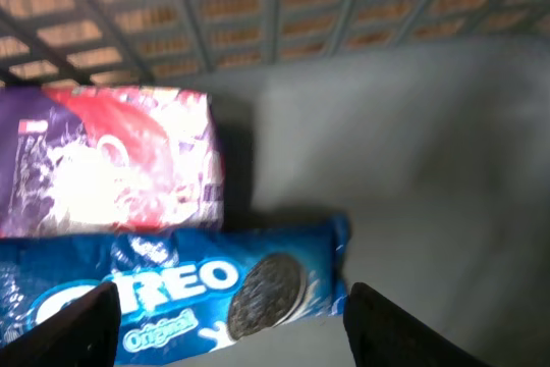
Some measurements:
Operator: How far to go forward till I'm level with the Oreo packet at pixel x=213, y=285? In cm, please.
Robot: 4.4 centimetres
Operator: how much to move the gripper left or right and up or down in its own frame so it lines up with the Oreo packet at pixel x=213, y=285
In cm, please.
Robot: 0.7 centimetres left, 3.6 centimetres down
